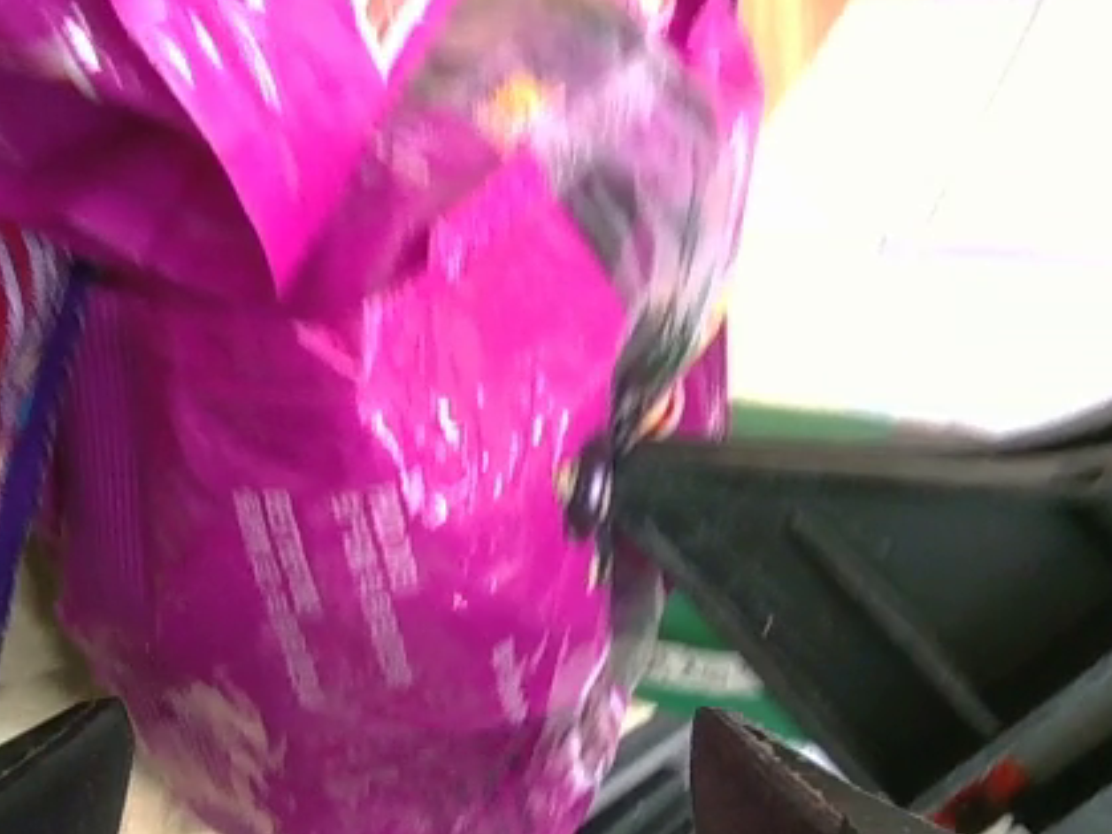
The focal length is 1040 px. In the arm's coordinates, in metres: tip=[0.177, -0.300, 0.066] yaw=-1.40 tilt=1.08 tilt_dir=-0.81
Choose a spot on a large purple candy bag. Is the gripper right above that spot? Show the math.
Large purple candy bag: at (348, 617)
Spot straight below the gripper: (405, 737)
Gap right in the image: about -0.020 m
Gap up in the image: about 0.026 m
Image right, in the arm's axes = (cos(yaw), sin(yaw)) = (cos(-1.40), sin(-1.40)) = (0.170, -0.985)
Image up, in the arm's axes = (-sin(yaw), cos(yaw)) = (0.985, 0.170)
Move = gap right * image right + gap up * image up = -0.020 * (0.170, -0.985) + 0.026 * (0.985, 0.170) = (0.022, 0.024) m
Target = tip + move = (0.177, -0.300) + (0.022, 0.024) = (0.199, -0.276) m
Distance to move = sqrt(0.022^2 + 0.024^2) = 0.033 m
Lined up (within 0.02 m)? 0.033 >= 0.02, so no
